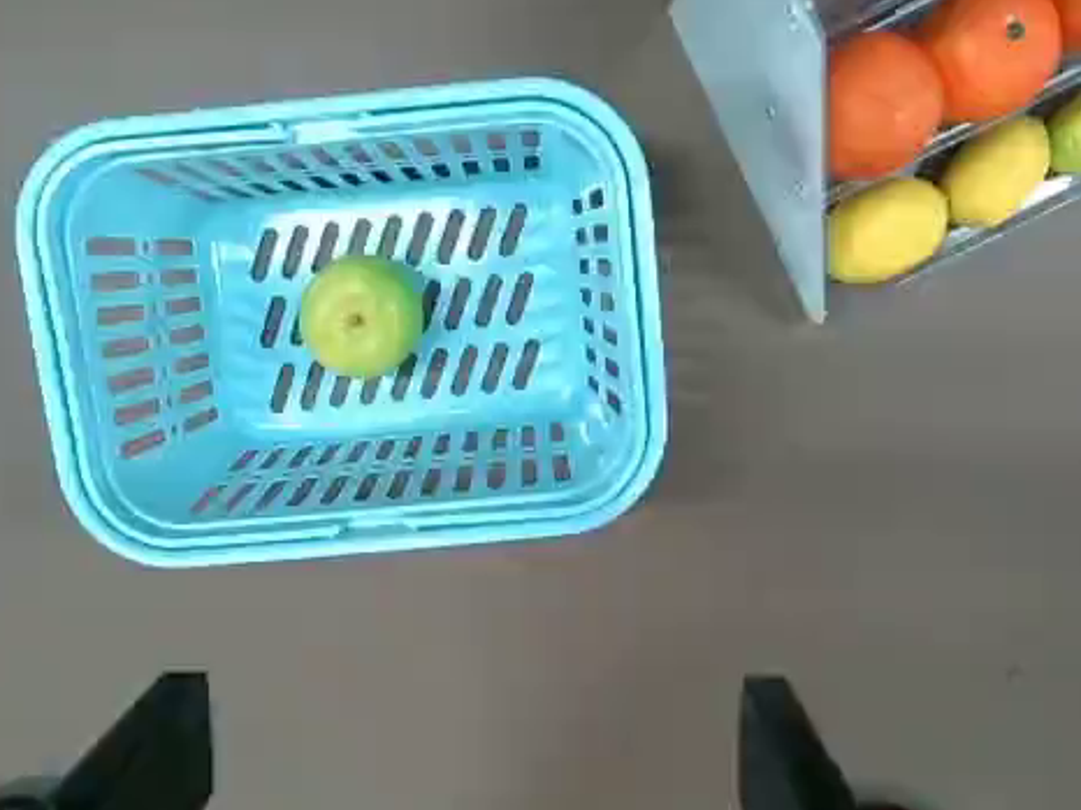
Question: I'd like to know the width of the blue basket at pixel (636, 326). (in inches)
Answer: It's about 12.6 inches across.

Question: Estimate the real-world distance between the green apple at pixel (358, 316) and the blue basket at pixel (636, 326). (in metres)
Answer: roughly 0.198 metres

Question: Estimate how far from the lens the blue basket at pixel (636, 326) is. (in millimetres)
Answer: It's about 459 millimetres away.

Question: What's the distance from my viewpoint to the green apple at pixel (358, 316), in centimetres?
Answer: It's roughly 57.1 centimetres from the lens.

